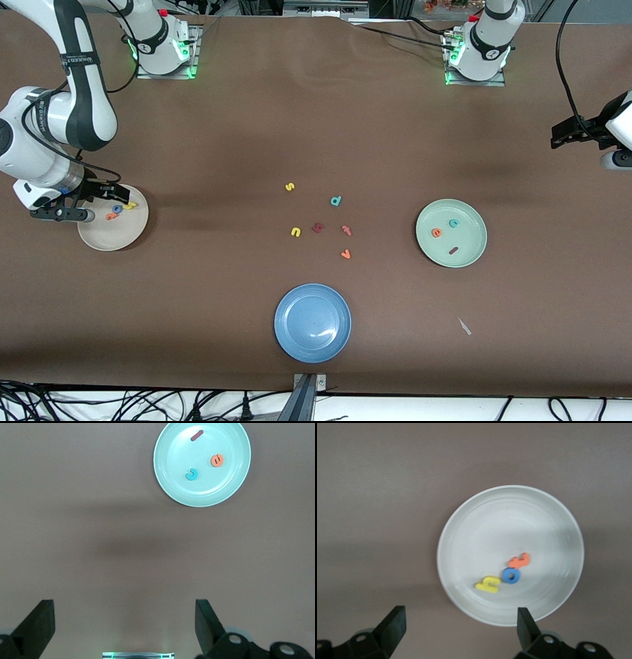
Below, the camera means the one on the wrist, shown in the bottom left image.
Gripper needs to face the green plate @ 231,431. What's the shift across and up/down? Right: 19.2 centimetres; up: 20.0 centimetres.
how far do I still have to push forward to be even with the green plate @ 231,431 33.1 centimetres.
